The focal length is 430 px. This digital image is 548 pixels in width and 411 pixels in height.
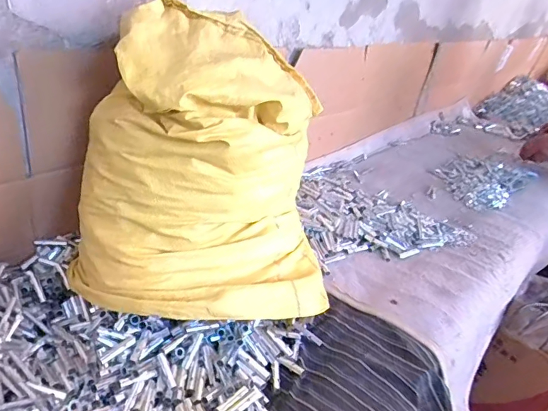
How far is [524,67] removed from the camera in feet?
6.241

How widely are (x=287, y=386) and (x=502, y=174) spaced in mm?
950

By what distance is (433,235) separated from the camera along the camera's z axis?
2.871ft

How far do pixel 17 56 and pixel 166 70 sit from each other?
0.196 meters

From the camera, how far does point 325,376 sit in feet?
1.707

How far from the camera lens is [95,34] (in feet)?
1.817

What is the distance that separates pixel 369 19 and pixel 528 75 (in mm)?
1279

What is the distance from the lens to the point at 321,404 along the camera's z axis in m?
0.485

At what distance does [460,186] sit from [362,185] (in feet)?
0.877

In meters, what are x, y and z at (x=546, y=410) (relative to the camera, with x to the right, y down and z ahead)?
(0.593, 0.448, 0.964)

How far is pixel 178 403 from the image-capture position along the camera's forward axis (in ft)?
1.482

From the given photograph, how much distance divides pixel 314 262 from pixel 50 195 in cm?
38.8

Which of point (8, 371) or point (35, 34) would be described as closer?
point (8, 371)

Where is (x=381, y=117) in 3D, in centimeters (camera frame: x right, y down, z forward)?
(30.1, -24.7, 123.9)

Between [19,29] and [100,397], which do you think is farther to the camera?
[19,29]

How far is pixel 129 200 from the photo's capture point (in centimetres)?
48.5

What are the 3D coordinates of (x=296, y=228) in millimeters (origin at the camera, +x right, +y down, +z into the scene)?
(33, 35, 654)

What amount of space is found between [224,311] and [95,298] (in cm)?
15.2

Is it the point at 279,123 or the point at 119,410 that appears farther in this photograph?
the point at 279,123

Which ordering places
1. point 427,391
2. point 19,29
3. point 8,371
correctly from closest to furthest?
point 8,371 < point 19,29 < point 427,391

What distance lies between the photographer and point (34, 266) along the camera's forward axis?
0.577 metres

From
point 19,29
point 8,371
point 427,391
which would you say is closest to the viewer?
point 8,371

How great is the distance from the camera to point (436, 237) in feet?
2.885
